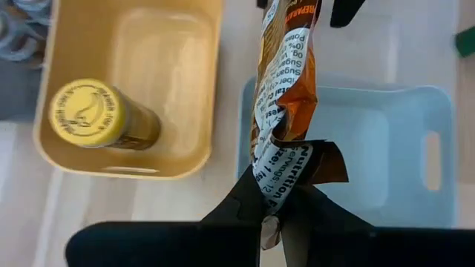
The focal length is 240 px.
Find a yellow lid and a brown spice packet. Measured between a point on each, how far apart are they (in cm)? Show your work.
Yellow lid: at (87, 115), depth ≈ 16.6 cm
Brown spice packet: at (289, 158), depth ≈ 7.3 cm
Offset across the image ≈ 12.3 cm
Depth offset = 16.6 - 7.3 = 9.3 cm
Distance = √(offset across the image² + depth offset²) = √(12.3² + 9.3²) = 15.4 cm
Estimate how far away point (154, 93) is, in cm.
28.0
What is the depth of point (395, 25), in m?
0.31
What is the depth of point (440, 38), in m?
0.31
